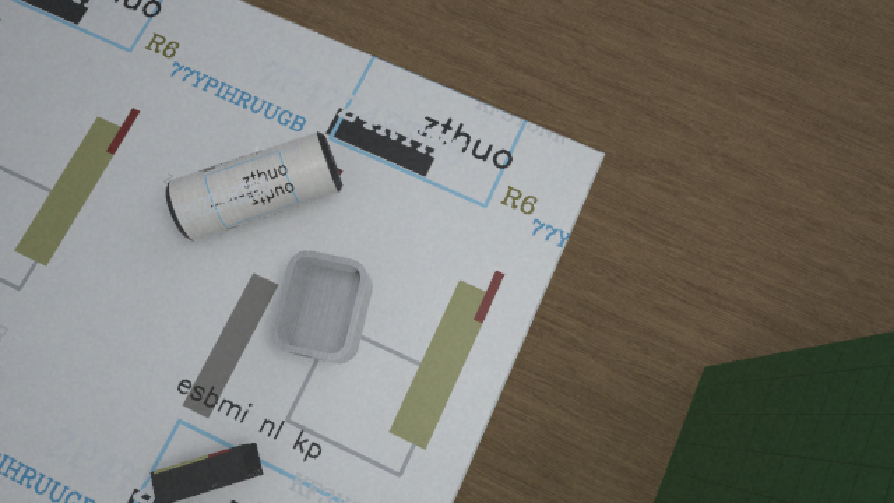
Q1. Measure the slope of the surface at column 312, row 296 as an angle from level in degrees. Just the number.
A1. 0

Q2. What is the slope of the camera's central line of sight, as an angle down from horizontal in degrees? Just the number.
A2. 77

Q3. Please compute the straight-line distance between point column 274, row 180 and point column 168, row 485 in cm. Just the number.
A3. 24

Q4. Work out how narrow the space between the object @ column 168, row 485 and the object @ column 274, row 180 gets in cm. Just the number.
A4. 17

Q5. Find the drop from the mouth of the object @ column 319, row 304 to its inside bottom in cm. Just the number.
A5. 3

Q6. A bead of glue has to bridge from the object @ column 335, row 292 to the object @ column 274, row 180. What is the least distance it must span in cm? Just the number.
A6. 4

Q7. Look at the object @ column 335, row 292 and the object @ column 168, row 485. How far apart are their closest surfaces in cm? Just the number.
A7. 7

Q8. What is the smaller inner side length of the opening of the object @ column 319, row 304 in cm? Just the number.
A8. 5

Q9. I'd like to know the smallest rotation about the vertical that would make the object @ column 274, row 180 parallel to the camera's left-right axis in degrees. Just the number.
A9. 20

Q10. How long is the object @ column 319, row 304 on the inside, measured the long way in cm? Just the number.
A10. 7

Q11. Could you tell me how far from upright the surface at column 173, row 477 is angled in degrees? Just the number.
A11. 90

